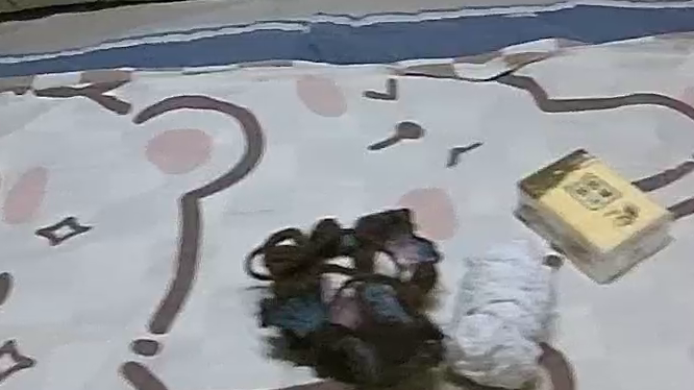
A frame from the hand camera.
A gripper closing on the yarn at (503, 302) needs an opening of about 4.5 cm.
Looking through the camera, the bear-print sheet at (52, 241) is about 45.0 cm away.
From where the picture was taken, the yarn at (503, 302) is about 33.4 cm away.
